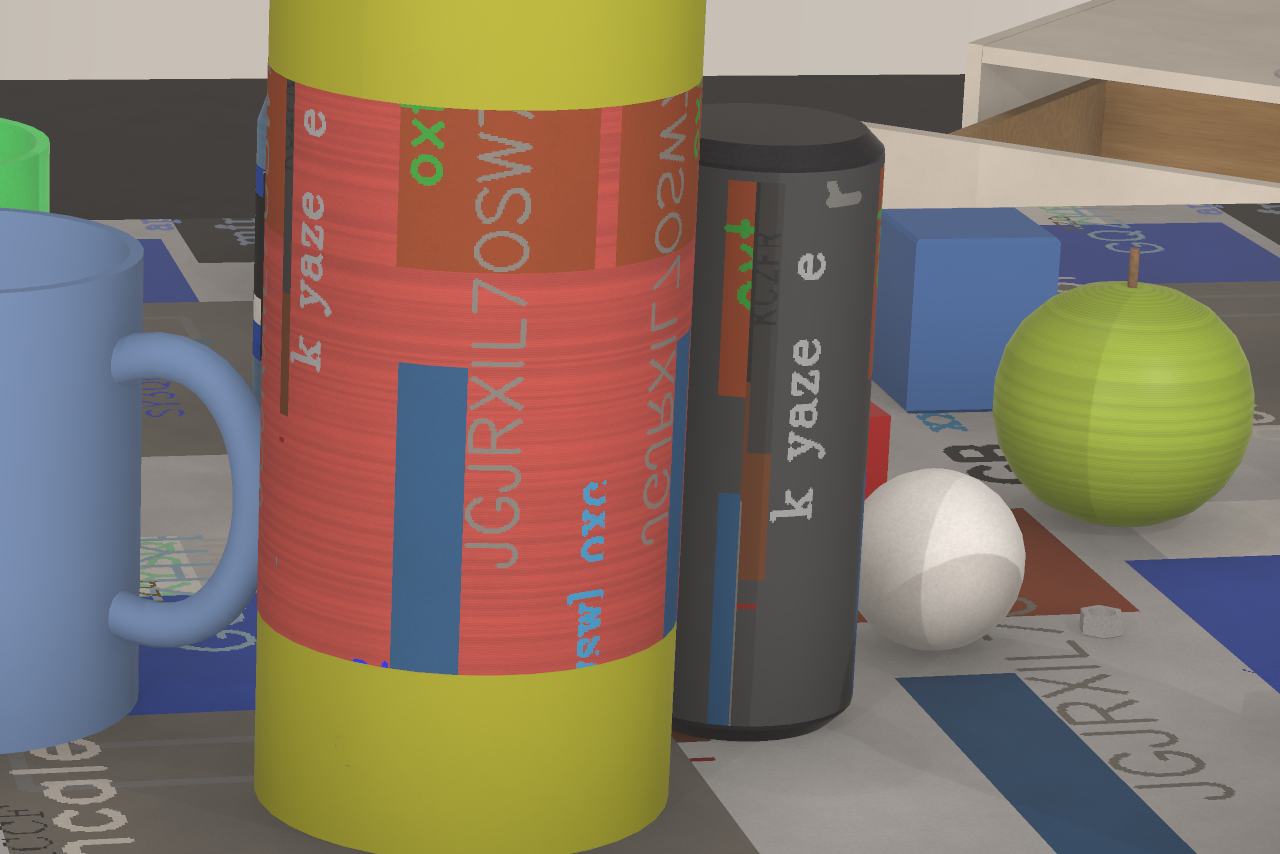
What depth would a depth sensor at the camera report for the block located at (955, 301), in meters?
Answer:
I'd say 1.199 metres.
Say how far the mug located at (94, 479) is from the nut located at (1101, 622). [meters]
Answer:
Roughly 0.254 metres in a straight line.
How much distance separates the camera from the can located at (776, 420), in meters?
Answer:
Approximately 0.914 metres.
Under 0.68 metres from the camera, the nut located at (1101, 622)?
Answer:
No.
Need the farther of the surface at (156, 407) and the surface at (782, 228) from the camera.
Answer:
The surface at (156, 407), I'd say.
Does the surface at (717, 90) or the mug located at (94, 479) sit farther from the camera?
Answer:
The surface at (717, 90) is more distant.
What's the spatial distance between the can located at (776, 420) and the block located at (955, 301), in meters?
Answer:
Close to 0.293 metres.
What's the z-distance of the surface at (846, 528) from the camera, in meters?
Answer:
0.932 metres, roughly.
